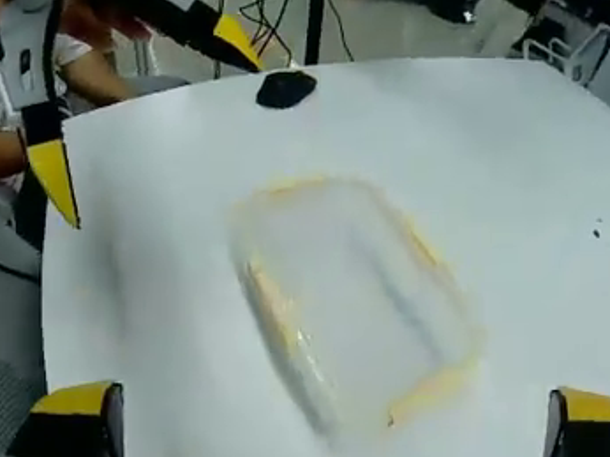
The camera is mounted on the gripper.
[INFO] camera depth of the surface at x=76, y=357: 23.9 cm
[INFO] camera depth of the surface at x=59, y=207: 16.4 cm
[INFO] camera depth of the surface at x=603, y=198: 41.6 cm
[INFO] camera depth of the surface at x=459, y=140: 47.3 cm
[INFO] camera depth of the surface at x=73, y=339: 24.9 cm
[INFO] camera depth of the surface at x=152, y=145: 42.4 cm
